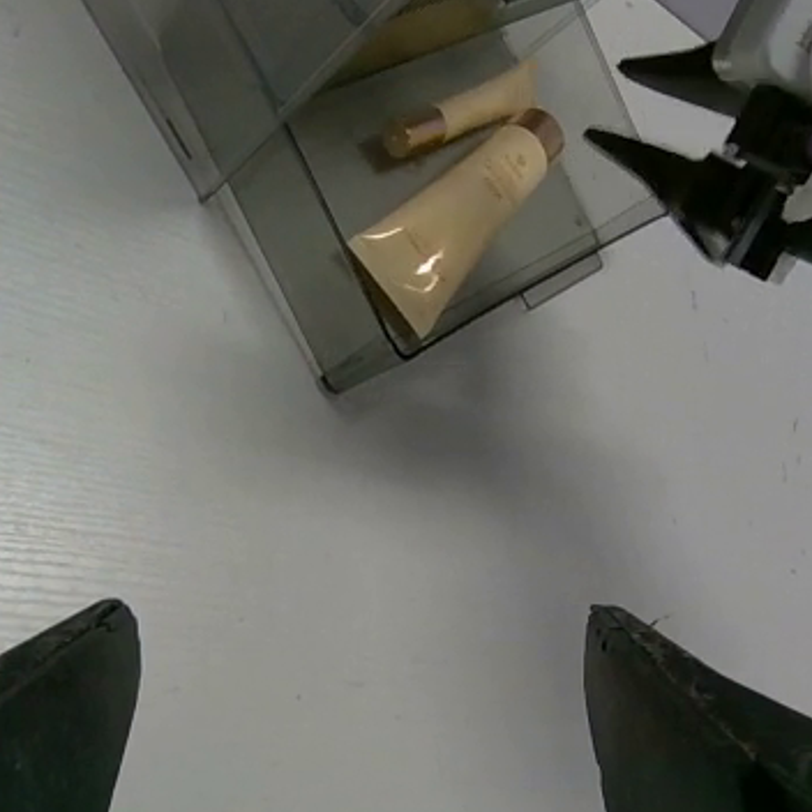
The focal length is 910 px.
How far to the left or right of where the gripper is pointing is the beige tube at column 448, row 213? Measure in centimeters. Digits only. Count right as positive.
3.0
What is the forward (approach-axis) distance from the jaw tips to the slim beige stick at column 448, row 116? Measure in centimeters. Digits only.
34.3
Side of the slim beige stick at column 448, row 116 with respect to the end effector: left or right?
right
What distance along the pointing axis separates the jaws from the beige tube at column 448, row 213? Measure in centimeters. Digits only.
29.1
